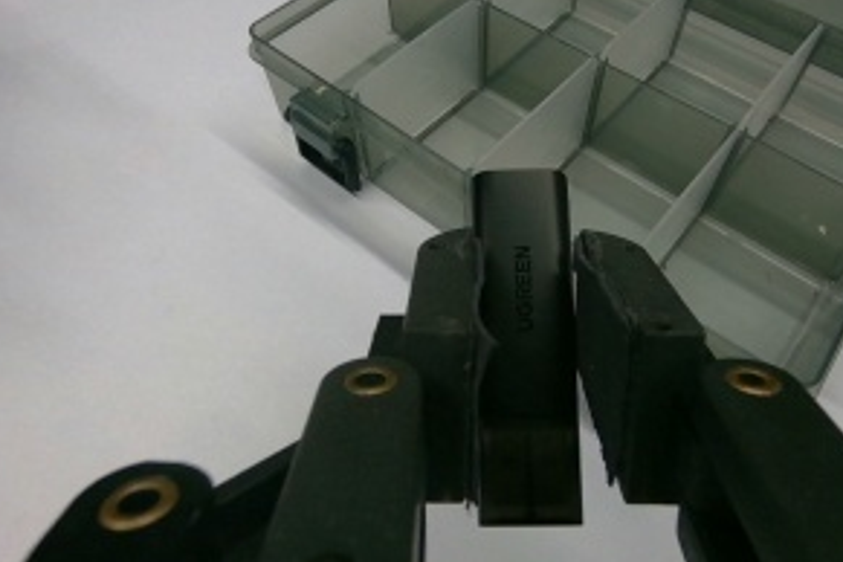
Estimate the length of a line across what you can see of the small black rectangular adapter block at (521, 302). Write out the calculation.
Real size ≈ 5.0 cm
Opposite edges: (516, 169), (530, 522)
Size in pixels = √((530 − 516)² + (522 − 169)²) = 353 px
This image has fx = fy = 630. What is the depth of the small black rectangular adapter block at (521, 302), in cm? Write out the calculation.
Distance from the camera = focal length × real size / size in pixels = 630 × 5.0 / 353 = 8.9 cm
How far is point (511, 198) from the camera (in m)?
0.096
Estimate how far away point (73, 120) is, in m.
0.240
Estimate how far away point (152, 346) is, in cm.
18.7
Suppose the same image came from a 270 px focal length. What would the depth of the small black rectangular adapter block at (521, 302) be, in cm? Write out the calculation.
Distance from the camera = focal length × real size / size in pixels = 270 × 5.0 / 353 = 3.8 cm
